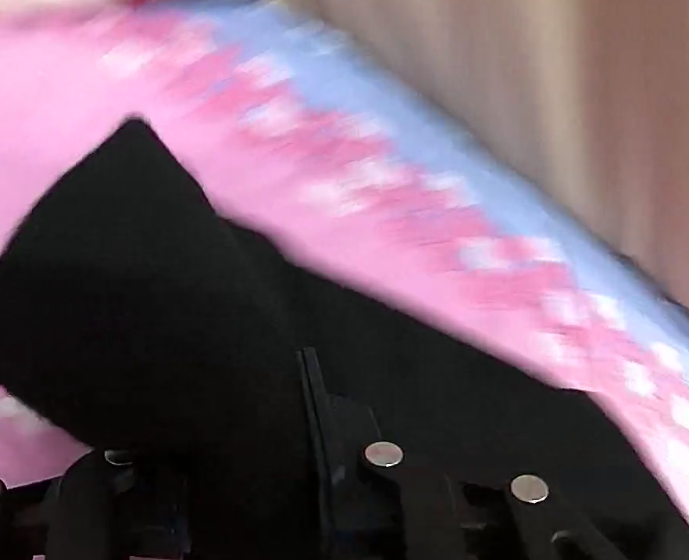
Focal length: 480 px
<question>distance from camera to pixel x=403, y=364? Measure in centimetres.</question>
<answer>21.7 cm</answer>
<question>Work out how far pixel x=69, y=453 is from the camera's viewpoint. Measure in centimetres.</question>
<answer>15.1 cm</answer>
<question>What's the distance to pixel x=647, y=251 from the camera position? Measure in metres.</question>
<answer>0.444 m</answer>
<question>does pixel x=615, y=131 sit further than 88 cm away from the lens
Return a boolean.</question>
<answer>false</answer>
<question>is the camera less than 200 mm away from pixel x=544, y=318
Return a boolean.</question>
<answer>false</answer>
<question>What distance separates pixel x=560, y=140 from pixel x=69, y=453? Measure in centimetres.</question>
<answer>46.0 cm</answer>
